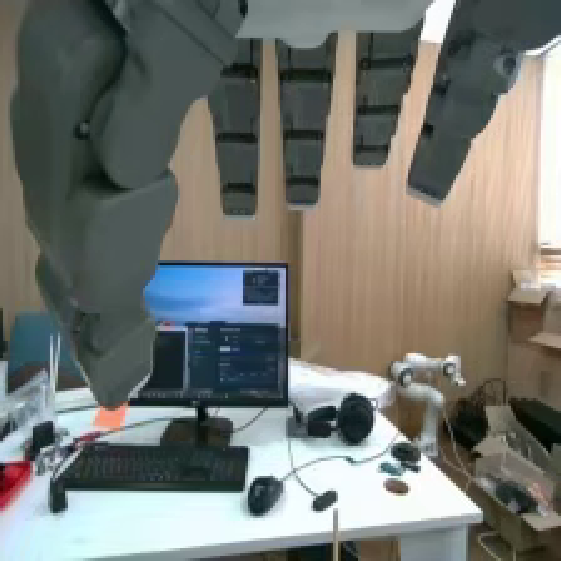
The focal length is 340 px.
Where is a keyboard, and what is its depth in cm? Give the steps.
Pixel: (101, 467)
Edges: (69, 465), (246, 469)
Apparent span = √((246 − 69)² + (469 − 465)²) = 177 px
Physical span ≈ 44.0 cm
Depth = focal length × physical span ÷ apparent span = 340 × 44.0 ÷ 177 = 84.5 cm
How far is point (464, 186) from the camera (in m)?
2.94
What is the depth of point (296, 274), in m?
2.77
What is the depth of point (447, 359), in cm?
267.6
